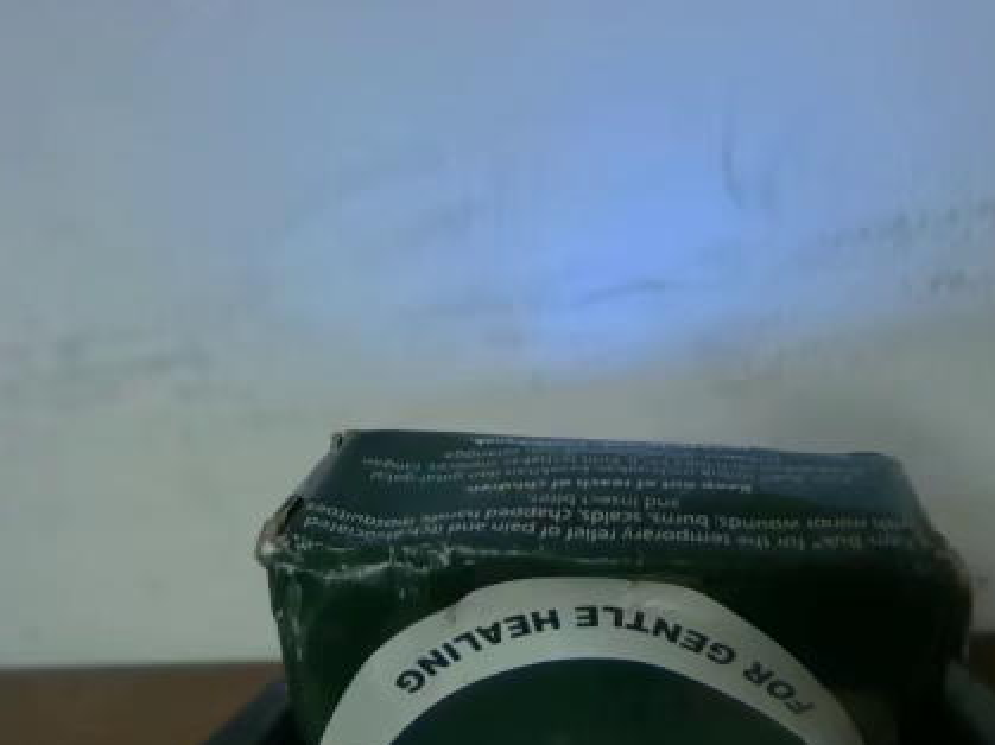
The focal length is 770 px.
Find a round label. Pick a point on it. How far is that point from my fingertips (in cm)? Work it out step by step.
Where the fingertips would meet: at (580, 707), depth ≈ 9.5 cm
Round label: at (580, 710), depth ≈ 6.3 cm
Forward = object depth - fingertip depth = 6.3 - 9.5 = -3.2 cm
Right of the fingertips ≈ 0.0 cm
Down from the fingertips ≈ -1.1 cm
Total distance = √(forward² + right² + down²) = √((-3.2)² + 0.0² + (-1.1)²) = 3.4 cm
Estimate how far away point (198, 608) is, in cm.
30.4
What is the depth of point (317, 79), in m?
0.165
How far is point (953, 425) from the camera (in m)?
0.197
